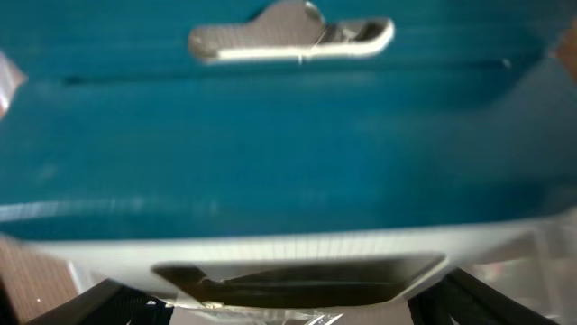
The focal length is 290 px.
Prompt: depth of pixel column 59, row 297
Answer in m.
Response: about 0.266 m

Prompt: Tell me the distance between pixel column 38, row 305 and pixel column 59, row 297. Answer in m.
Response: about 0.026 m

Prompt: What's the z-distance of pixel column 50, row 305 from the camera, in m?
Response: about 0.270 m

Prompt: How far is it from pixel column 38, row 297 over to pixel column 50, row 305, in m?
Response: about 0.014 m

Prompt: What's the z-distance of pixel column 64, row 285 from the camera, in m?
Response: about 0.263 m

